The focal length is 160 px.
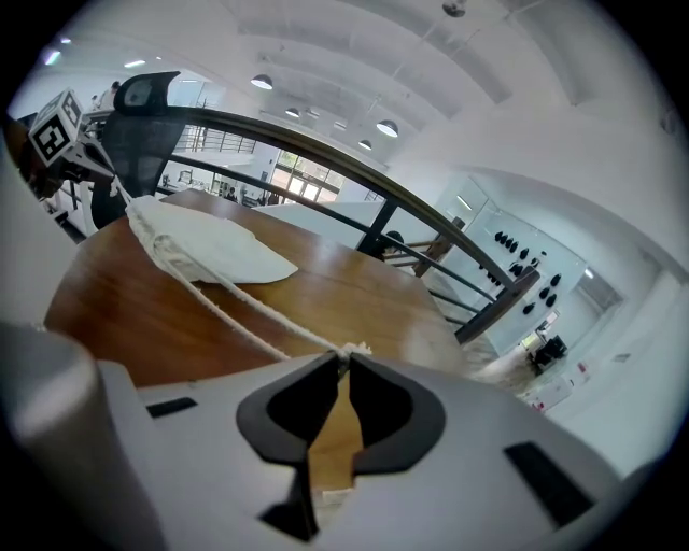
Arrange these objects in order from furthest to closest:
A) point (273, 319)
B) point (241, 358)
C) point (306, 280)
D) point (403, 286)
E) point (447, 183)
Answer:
point (447, 183) > point (403, 286) > point (306, 280) > point (273, 319) > point (241, 358)

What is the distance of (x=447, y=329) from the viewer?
1.538ft

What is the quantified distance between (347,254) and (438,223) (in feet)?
1.639

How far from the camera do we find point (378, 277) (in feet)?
1.705

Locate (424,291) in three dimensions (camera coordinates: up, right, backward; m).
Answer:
(-0.074, 0.324, -0.618)

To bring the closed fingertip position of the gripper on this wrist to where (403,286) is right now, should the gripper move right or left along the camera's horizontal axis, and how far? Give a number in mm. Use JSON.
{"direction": "right", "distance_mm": 214}

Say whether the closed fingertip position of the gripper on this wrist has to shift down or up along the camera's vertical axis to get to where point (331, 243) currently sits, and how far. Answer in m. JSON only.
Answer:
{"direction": "up", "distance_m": 0.151}

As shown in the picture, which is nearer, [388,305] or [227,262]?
[227,262]

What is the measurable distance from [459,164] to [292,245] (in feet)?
12.580

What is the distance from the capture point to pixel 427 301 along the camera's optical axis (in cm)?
55.6

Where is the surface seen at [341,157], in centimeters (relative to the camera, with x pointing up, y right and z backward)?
(42.1, -0.9, -52.6)

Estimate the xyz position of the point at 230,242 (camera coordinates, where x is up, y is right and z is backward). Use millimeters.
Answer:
(62, -232, -293)

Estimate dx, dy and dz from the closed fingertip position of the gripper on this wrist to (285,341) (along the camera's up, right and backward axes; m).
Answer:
(-0.050, -0.080, -0.118)

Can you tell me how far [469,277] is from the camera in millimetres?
3696

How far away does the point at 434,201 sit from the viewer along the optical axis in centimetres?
320.3

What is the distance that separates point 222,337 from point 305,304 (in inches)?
5.93

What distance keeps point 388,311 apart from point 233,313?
1.107 ft

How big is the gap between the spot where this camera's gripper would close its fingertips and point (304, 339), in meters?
0.156

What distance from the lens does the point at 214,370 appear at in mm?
148

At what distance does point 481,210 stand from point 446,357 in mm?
4978

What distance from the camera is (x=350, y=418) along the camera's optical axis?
17.6cm

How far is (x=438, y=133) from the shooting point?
3.216 m

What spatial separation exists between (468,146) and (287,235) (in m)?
3.960

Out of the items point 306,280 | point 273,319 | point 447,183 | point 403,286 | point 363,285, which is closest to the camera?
point 273,319

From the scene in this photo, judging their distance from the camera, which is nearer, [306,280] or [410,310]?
[306,280]

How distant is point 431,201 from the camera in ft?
10.845
